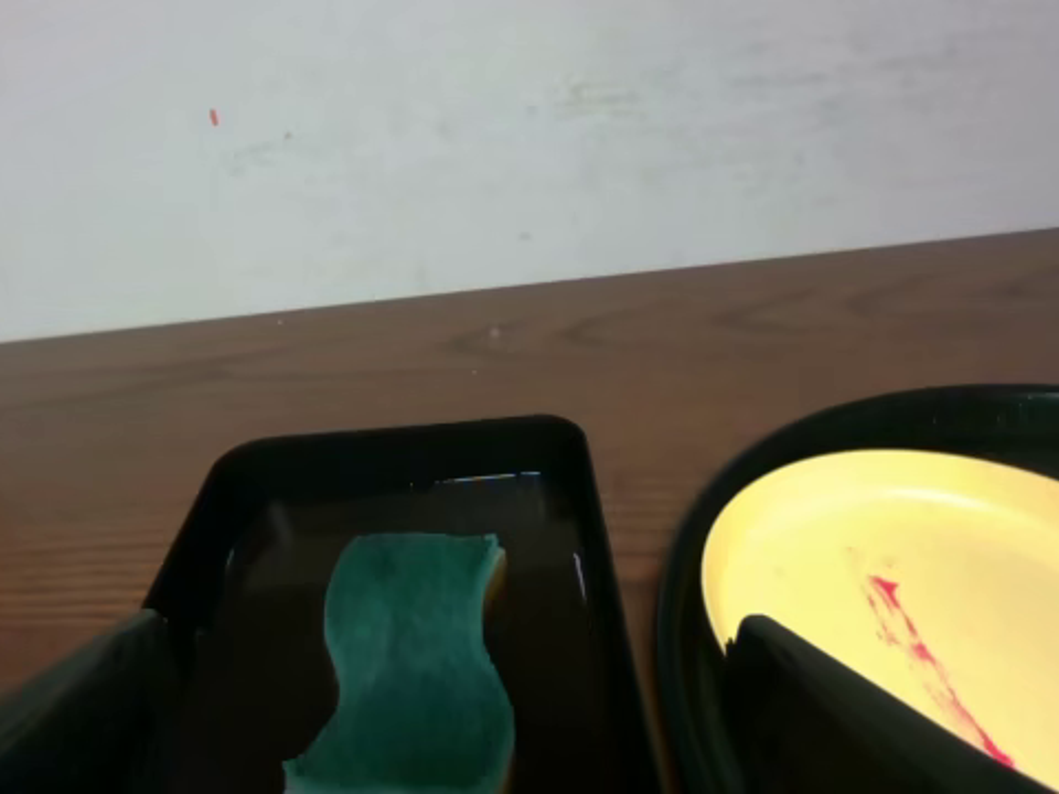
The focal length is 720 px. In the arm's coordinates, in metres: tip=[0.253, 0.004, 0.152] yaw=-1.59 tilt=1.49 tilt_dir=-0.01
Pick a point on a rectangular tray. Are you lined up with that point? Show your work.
Rectangular tray: pixel (473, 477)
Spot straight below the gripper: below the picture
Gap right in the picture: about -0.006 m
Gap up in the picture: about 0.243 m
Picture right, in the arm's axes = (cos(yaw), sin(yaw)) = (cos(-1.59), sin(-1.59)) = (-0.019, -1.000)
Picture up, in the arm's axes = (-sin(yaw), cos(yaw)) = (1.000, -0.019)
Move = gap right * picture right + gap up * picture up = -0.006 * (-0.019, -1.000) + 0.243 * (1.000, -0.019) = (0.243, 0.001) m
Goal = tip + move = (0.253, 0.004) + (0.243, 0.001) = (0.496, 0.005) m
Distance to move = sqrt(0.243^2 + 0.001^2) = 0.243 m
Lined up (within 0.02 m)? 0.243 >= 0.02, so no
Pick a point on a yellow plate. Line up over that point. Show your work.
Yellow plate: pixel (954, 570)
Spot straight below the gripper: below the picture
Gap right in the picture: about 0.189 m
Gap up in the picture: about 0.149 m
Picture right, in the arm's axes = (cos(yaw), sin(yaw)) = (cos(-1.59), sin(-1.59)) = (-0.019, -1.000)
Picture up, in the arm's axes = (-sin(yaw), cos(yaw)) = (1.000, -0.019)
Move = gap right * picture right + gap up * picture up = 0.189 * (-0.019, -1.000) + 0.149 * (1.000, -0.019) = (0.145, -0.192) m
Goal = tip + move = (0.253, 0.004) + (0.145, -0.192) = (0.398, -0.188) m
Distance to move = sqrt(0.145^2 + (-0.192)^2) = 0.241 m
Already lined up (within 0.02 m)? 0.241 >= 0.02, so no
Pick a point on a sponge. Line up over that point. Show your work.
Sponge: pixel (418, 731)
Spot straight below the gripper: below the picture
Gap right in the picture: about -0.026 m
Gap up in the picture: about 0.080 m
Picture right, in the arm's axes = (cos(yaw), sin(yaw)) = (cos(-1.59), sin(-1.59)) = (-0.019, -1.000)
Picture up, in the arm's axes = (-sin(yaw), cos(yaw)) = (1.000, -0.019)
Move = gap right * picture right + gap up * picture up = -0.026 * (-0.019, -1.000) + 0.080 * (1.000, -0.019) = (0.080, 0.024) m
Goal = tip + move = (0.253, 0.004) + (0.080, 0.024) = (0.333, 0.028) m
Distance to move = sqrt(0.080^2 + 0.024^2) = 0.084 m
Already lined up (within 0.02 m)? 0.084 >= 0.02, so no
